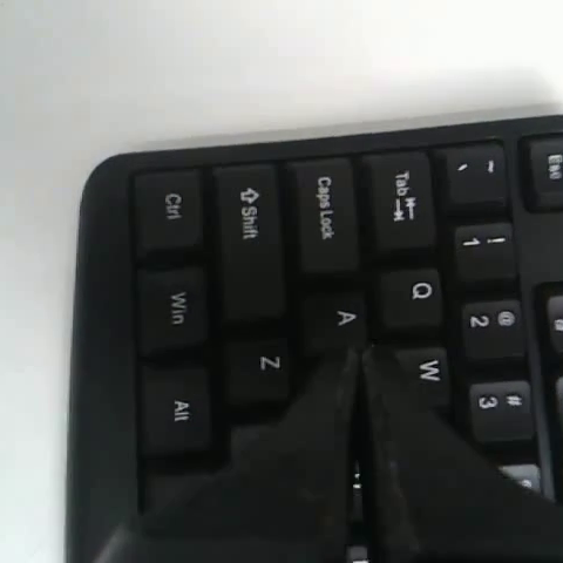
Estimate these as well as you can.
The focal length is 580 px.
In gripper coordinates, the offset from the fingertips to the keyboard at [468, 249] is 0.027 m to the right, 0.026 m up and 0.032 m forward.
